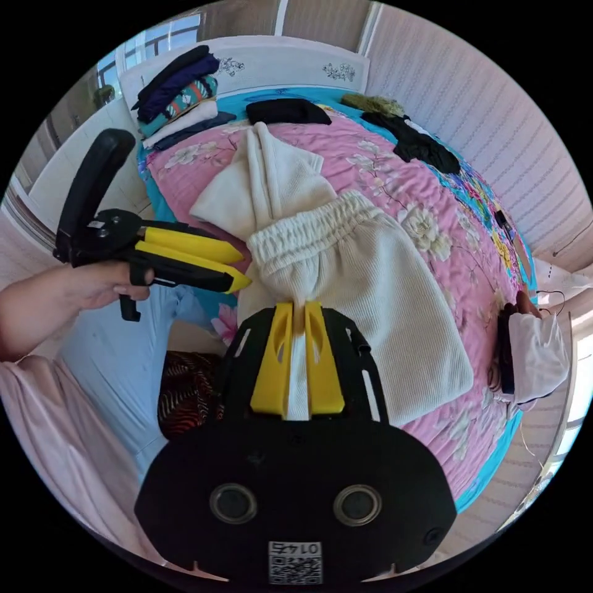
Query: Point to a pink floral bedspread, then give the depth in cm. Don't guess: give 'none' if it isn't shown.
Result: column 395, row 179, 40 centimetres
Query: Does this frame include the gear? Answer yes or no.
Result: No.
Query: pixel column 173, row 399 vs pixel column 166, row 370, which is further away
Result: Pixel column 166, row 370.
